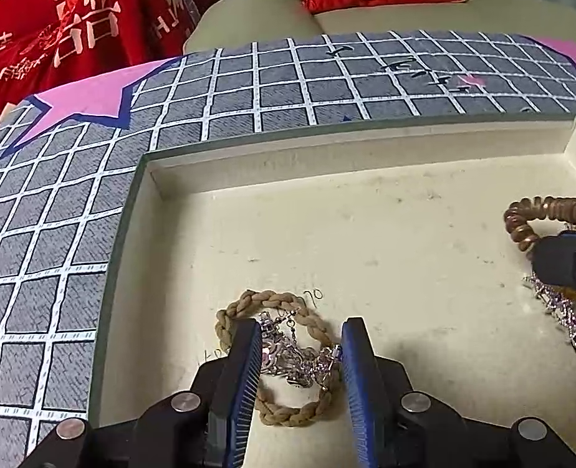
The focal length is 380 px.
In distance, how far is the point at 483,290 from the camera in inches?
6.42

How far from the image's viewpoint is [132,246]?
0.173 metres

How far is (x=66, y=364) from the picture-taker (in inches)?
6.31

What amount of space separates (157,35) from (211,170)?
2.119ft

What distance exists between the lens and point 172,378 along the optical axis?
0.150 meters

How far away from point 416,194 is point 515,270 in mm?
70

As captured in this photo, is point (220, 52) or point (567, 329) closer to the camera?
point (567, 329)

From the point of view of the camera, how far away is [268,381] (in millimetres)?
146

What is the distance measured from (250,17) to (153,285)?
0.595 meters

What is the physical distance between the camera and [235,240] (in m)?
0.198

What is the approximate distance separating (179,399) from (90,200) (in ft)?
0.658

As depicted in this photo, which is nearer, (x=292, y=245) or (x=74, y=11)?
(x=292, y=245)

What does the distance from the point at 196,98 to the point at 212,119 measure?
44 mm

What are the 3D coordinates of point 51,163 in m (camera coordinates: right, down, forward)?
(-0.198, -0.058, 0.275)

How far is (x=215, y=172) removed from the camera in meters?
0.216

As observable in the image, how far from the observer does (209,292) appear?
178 millimetres

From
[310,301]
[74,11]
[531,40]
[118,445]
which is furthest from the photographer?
[74,11]

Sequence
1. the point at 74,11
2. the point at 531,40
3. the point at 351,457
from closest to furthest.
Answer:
the point at 351,457, the point at 531,40, the point at 74,11

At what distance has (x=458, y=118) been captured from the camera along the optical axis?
0.206m

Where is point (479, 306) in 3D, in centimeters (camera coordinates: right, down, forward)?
(8.7, 3.3, 15.8)

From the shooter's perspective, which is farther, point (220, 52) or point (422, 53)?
point (220, 52)

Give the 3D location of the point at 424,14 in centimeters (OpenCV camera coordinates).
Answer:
(30.3, -49.5, 72.4)

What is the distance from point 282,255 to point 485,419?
0.120 m
